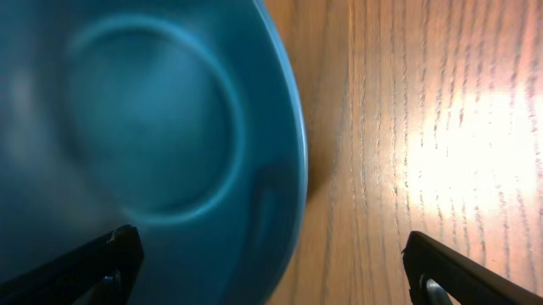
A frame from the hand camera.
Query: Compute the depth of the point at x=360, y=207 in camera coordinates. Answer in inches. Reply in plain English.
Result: The point at x=360, y=207 sits 6 in from the camera.
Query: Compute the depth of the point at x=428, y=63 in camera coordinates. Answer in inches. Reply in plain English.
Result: The point at x=428, y=63 sits 5 in from the camera.
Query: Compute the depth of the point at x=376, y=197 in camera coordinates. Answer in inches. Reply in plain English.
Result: The point at x=376, y=197 sits 5 in from the camera.
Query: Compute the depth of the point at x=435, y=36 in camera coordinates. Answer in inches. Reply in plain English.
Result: The point at x=435, y=36 sits 5 in from the camera.
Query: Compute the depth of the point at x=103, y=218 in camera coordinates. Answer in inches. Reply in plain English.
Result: The point at x=103, y=218 sits 6 in from the camera.
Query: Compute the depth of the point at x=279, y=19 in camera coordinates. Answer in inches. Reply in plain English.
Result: The point at x=279, y=19 sits 5 in from the camera.
